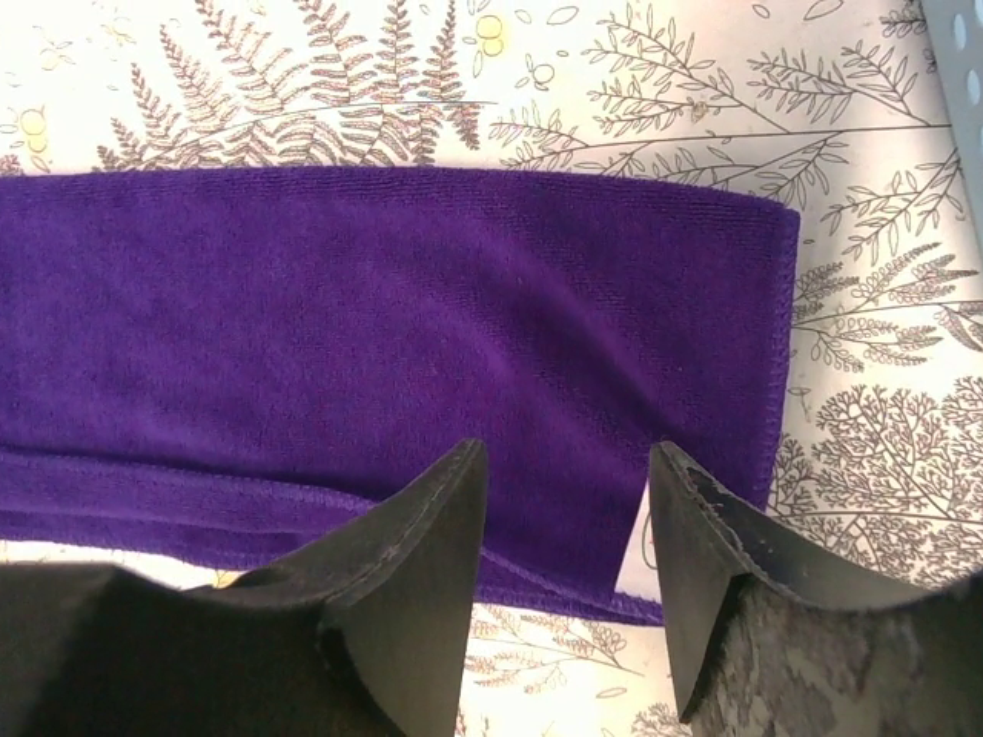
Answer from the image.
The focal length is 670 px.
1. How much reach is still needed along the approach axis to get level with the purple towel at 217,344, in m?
0.08
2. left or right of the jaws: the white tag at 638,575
right
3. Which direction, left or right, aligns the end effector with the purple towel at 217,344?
left
